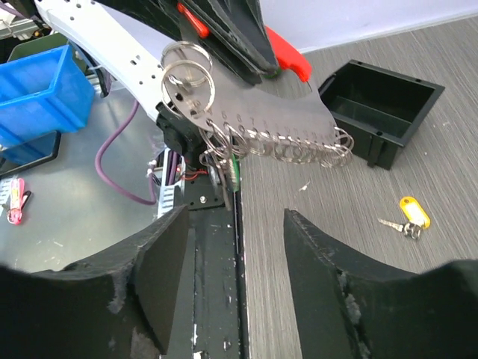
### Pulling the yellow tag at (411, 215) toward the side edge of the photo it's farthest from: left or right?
left

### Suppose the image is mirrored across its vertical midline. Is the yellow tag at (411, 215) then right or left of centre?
left

